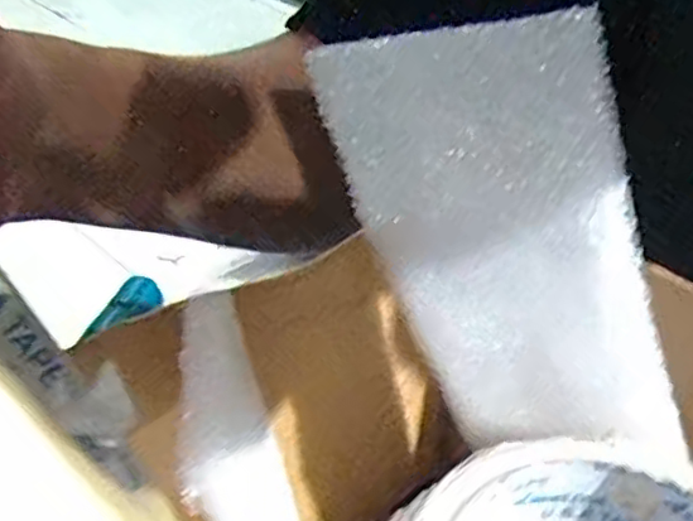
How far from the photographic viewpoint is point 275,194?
0.323m

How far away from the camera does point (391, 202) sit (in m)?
0.191

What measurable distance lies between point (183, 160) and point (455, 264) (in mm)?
130

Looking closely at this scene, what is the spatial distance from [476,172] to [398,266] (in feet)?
0.149

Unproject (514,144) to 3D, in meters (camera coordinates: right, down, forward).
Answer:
(0.033, -0.023, 0.155)

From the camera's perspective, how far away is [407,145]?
0.176 metres

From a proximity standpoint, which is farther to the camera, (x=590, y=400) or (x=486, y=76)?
(x=590, y=400)

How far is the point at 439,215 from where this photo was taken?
18.1cm

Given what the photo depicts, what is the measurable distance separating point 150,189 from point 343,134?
0.109 metres

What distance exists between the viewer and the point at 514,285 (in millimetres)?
176

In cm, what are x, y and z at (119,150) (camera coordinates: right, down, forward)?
(-7.2, -3.5, 25.4)

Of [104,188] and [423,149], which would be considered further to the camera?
[104,188]

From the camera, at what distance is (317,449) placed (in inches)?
8.97

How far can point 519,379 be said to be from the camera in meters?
0.196

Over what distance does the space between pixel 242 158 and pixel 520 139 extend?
16.6 centimetres

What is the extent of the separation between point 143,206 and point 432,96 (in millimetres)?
144

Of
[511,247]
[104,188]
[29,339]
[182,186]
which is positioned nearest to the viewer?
[29,339]

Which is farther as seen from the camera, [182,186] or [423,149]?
[182,186]

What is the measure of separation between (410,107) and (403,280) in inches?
2.11

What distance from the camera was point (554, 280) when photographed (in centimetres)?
16.6

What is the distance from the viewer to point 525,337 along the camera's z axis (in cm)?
18.3

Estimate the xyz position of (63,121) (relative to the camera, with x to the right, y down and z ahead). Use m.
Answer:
(-0.080, -0.039, 0.228)

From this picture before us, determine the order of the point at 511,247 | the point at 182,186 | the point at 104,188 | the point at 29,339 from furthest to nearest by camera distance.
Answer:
the point at 182,186 → the point at 104,188 → the point at 511,247 → the point at 29,339
